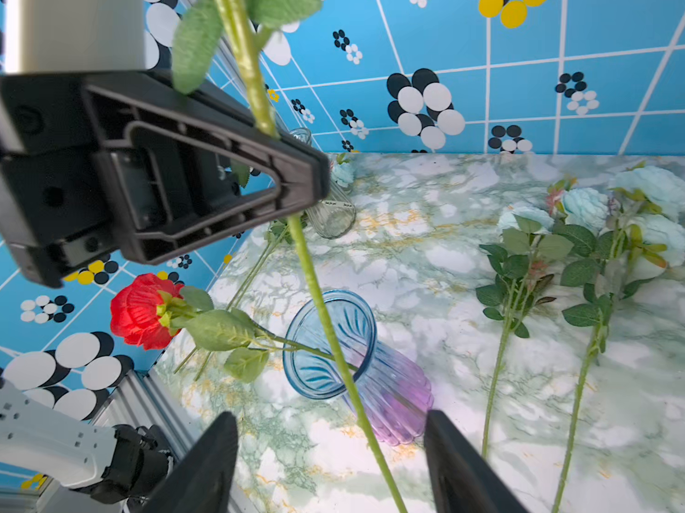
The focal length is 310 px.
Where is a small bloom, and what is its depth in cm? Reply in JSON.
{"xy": [584, 203], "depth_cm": 41.3}
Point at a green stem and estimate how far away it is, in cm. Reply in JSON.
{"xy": [599, 330], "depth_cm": 35.5}
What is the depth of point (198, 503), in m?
0.08
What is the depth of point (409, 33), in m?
0.53
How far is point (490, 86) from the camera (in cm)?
52.1
